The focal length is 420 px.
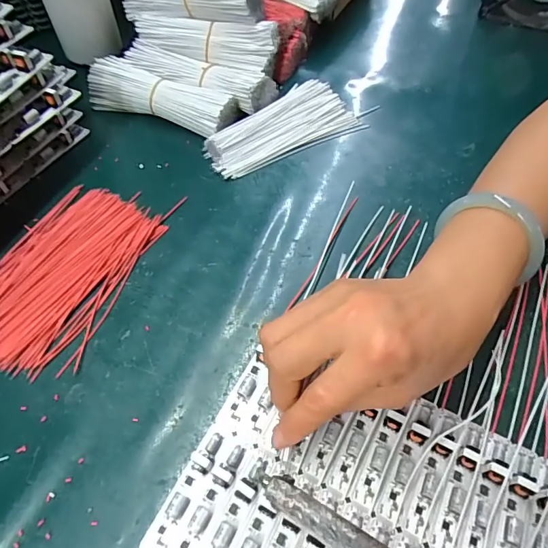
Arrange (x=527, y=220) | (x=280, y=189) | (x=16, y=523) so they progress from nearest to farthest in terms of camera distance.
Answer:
1. (x=16, y=523)
2. (x=527, y=220)
3. (x=280, y=189)

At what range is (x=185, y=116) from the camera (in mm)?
393

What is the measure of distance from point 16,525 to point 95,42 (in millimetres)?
426

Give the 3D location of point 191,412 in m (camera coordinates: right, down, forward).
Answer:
(-0.052, 0.087, 0.262)

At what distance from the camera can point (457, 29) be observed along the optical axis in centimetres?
52.6

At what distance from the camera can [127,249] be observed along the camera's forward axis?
32.6 cm

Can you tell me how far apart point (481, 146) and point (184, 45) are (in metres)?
0.305

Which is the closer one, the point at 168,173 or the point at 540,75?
the point at 168,173

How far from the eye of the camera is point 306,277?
1.040ft

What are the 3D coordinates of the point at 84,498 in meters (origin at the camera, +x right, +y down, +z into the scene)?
(-0.107, 0.127, 0.236)

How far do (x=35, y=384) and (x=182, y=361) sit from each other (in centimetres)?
9.5

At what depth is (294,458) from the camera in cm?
24.6

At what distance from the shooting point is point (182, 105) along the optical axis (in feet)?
1.269

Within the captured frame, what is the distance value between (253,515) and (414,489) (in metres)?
0.092

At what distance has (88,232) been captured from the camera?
324 millimetres

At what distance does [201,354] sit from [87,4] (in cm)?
36.6

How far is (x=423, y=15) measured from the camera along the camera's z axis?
541 mm

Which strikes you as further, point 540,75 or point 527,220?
point 540,75

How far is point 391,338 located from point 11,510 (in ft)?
0.744

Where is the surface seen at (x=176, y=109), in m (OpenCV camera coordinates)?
(-0.091, -0.155, 0.391)

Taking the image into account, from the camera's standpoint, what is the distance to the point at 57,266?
0.306 metres

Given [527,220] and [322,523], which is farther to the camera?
[527,220]

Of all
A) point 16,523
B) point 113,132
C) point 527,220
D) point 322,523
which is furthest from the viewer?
point 113,132
